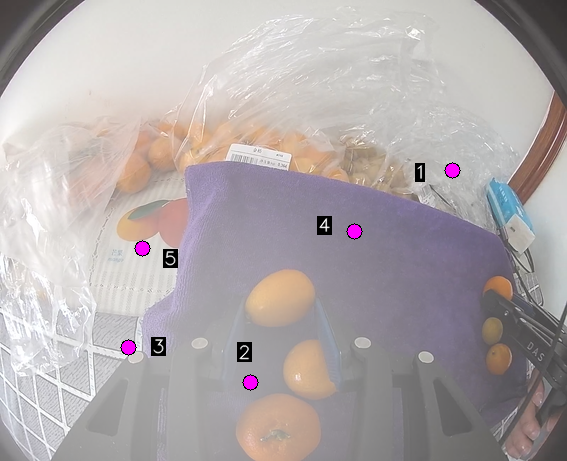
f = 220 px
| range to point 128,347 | 10 centimeters |
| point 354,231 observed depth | 17 centimeters |
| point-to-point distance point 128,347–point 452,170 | 39 centimeters |
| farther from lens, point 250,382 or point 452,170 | point 452,170 |
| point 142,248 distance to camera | 15 centimeters |
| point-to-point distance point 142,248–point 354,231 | 17 centimeters |
